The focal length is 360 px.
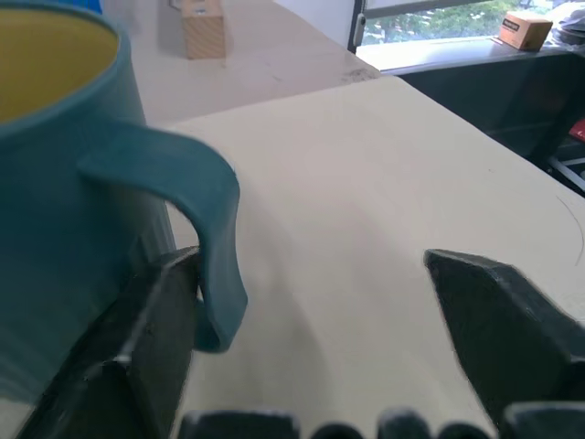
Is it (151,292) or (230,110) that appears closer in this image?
(151,292)

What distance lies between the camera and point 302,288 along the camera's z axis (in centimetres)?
14.8

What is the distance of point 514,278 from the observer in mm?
72

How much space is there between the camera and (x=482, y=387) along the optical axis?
0.252 feet

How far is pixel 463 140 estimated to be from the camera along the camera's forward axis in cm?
24.1

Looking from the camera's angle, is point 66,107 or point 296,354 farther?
point 296,354

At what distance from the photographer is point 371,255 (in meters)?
0.16

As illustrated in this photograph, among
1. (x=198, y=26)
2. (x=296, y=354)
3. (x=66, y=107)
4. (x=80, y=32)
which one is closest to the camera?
(x=66, y=107)

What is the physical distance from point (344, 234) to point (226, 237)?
0.10 metres

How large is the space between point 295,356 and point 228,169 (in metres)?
0.08

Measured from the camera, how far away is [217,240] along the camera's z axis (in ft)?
0.24

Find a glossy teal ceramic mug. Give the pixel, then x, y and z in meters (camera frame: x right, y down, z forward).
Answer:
(81, 184), at (-0.039, -0.007, 0.068)

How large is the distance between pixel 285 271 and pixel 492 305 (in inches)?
3.58

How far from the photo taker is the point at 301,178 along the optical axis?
200 mm

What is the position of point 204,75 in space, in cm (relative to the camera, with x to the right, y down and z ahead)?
(-6.8, -11.7, 29.3)

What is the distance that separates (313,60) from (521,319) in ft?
1.01

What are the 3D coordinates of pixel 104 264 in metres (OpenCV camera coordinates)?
(-0.042, 0.010, 0.082)

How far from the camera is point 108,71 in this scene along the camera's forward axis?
0.226 ft
